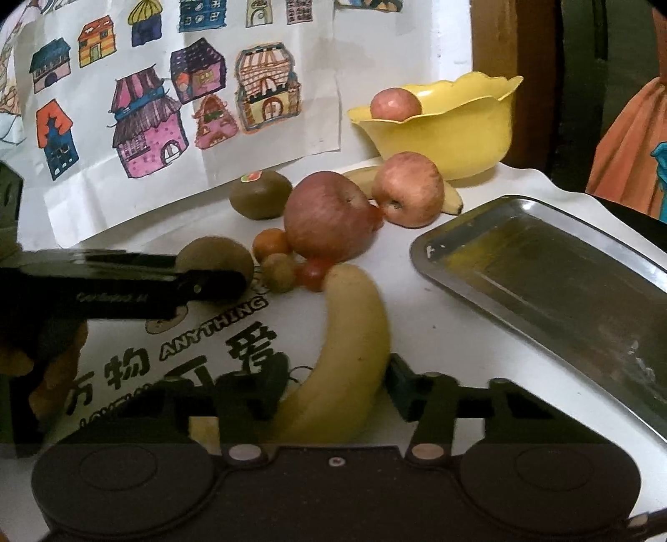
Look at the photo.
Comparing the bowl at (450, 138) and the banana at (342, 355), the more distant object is the bowl.
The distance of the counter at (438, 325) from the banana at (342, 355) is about 0.086m.
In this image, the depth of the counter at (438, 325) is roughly 0.189m.
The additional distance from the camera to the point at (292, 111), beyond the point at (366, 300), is 0.166m.
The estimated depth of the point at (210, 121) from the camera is 0.272m.
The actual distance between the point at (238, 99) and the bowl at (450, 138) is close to 0.224m.
